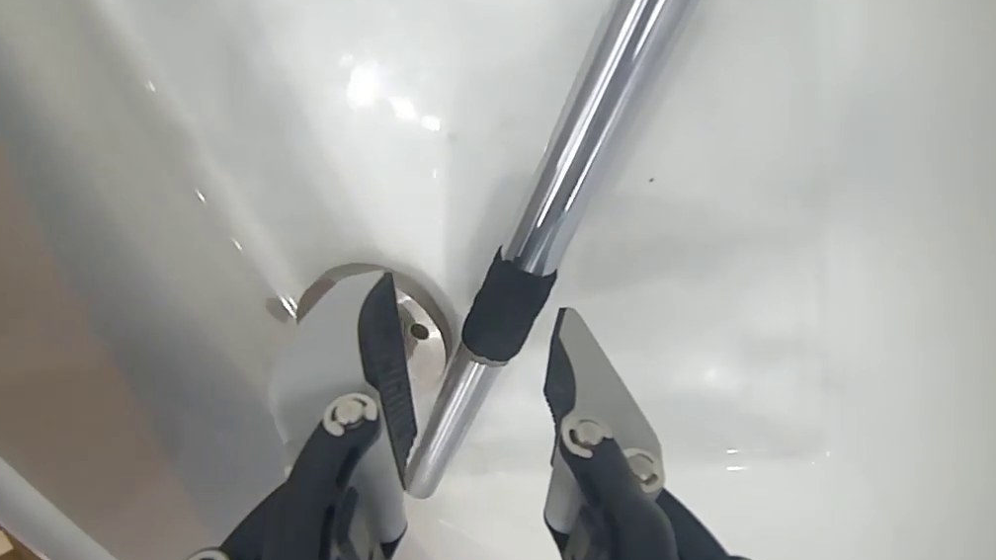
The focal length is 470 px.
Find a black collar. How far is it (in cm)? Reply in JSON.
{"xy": [506, 301], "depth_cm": 13.3}
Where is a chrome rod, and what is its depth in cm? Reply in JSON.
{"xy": [611, 77], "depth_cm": 10.4}
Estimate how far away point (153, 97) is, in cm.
14.2
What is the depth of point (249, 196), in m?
0.15
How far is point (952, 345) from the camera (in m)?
0.12
